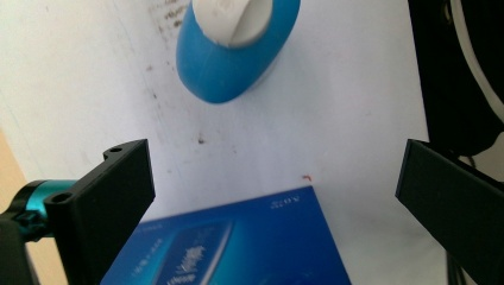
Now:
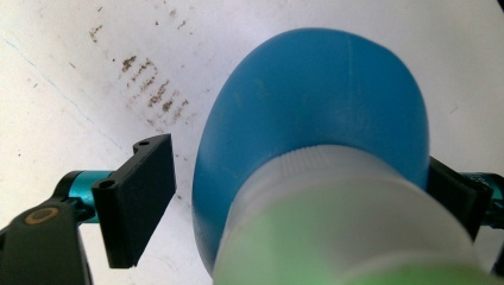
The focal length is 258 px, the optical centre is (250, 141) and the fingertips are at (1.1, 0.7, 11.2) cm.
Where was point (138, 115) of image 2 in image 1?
[154, 22]
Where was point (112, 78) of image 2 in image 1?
out of view
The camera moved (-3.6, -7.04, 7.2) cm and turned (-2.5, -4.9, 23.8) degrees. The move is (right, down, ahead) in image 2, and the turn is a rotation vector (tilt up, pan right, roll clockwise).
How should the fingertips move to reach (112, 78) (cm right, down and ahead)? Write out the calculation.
Same point in image 1: out of view, so can't triangulate
Depth: about 21.4 cm
Right of the camera: about -11.6 cm
Down from the camera: about -5.3 cm
Offset = (right, down, depth) - fingertips = (-11.6, -5.3, 21.4) - (1.1, 0.7, 11.2) = (-12.7, -6.0, 10.2) cm
If I closed now, would that point be between the fingertips? no
